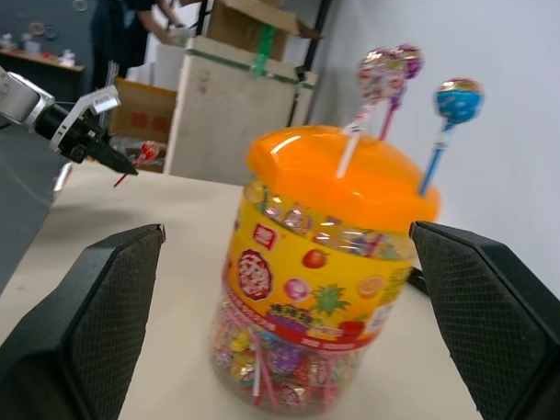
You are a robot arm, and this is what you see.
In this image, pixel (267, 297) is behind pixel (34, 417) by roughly 19.7 cm.
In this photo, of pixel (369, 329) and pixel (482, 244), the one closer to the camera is pixel (482, 244).
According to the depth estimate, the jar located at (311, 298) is 23.9 cm from the camera.
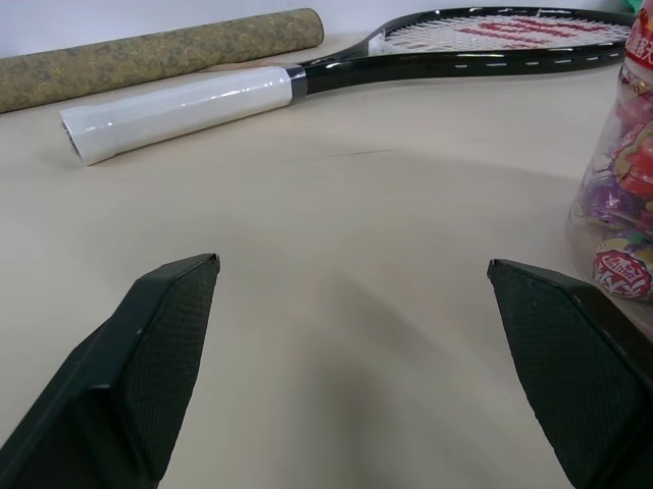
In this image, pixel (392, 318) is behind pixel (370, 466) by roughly 4.2 cm.
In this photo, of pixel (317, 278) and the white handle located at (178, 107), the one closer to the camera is pixel (317, 278).
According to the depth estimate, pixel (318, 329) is 13.8 cm from the camera.
